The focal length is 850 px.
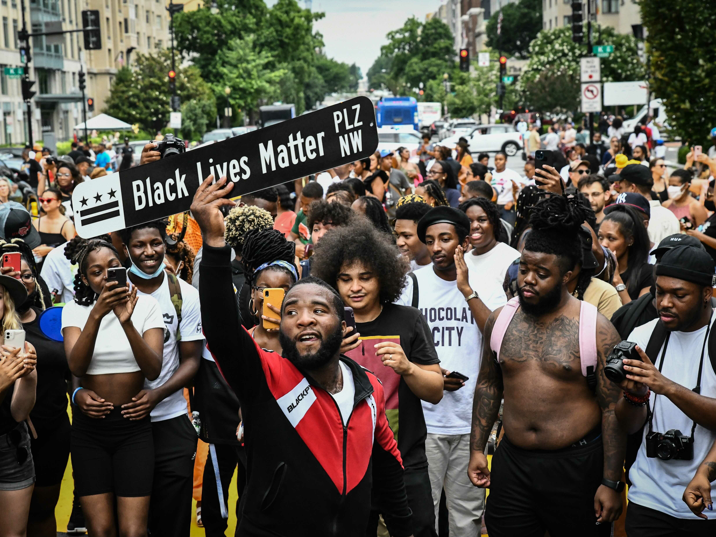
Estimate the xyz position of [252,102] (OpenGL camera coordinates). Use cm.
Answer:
(-817, 1284, -6619)

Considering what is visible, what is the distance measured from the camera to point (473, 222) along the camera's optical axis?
20.7ft

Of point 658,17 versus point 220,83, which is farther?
point 220,83

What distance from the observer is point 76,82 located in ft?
237

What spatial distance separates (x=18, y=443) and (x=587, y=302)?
331 cm

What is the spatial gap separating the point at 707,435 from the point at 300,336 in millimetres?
1967

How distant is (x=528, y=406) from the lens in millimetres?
4176

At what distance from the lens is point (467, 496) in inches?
200

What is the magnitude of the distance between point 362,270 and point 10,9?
200 feet

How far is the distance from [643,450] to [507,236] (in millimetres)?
4303

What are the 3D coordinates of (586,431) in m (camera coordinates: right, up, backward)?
(1.11, -0.79, -4.13)

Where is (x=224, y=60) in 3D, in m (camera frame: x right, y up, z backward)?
(-10.27, 16.06, -65.94)

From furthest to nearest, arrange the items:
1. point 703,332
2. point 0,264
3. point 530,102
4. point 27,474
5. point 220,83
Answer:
point 220,83 → point 530,102 → point 0,264 → point 27,474 → point 703,332

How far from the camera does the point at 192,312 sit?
198 inches

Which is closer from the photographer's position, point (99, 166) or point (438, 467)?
point (438, 467)

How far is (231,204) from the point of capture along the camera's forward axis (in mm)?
5605

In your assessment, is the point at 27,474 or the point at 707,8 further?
the point at 707,8

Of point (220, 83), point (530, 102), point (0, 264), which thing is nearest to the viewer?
point (0, 264)

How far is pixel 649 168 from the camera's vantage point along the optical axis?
9.69 m

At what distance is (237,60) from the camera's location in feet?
216

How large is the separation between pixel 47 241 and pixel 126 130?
46147 millimetres

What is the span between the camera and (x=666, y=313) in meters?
3.97

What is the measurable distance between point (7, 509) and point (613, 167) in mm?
12323
